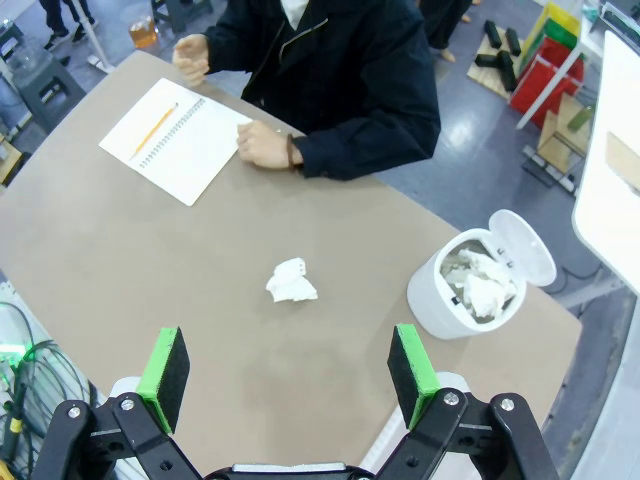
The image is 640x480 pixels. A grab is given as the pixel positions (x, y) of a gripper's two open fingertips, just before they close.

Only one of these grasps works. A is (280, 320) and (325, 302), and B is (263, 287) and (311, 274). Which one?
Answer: B

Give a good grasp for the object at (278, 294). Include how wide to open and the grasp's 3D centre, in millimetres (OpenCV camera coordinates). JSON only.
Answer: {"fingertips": [[263, 289], [316, 282]], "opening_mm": 85, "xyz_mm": [-48, 58, 568]}

